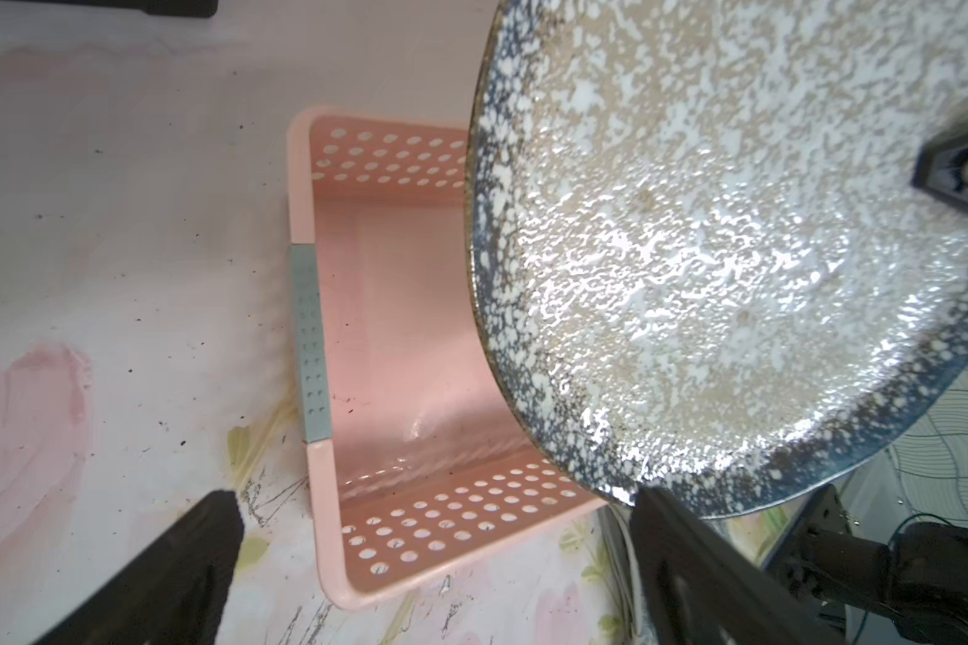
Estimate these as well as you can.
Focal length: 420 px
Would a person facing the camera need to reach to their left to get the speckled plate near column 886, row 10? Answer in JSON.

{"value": "yes"}

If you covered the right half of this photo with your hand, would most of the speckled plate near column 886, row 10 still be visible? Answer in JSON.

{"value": "no"}

